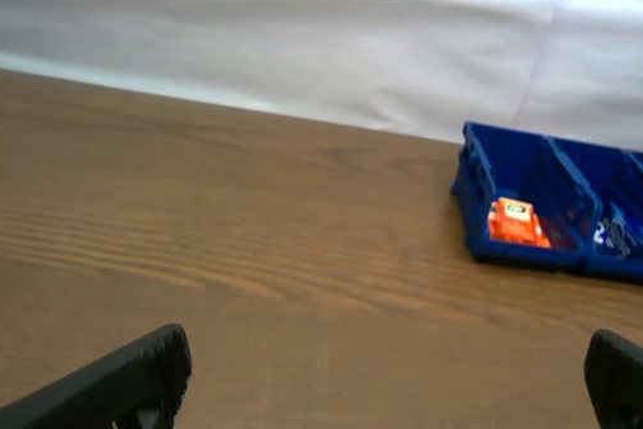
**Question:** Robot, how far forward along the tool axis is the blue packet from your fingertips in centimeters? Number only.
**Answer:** 28.8

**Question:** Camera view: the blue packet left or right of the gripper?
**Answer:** right

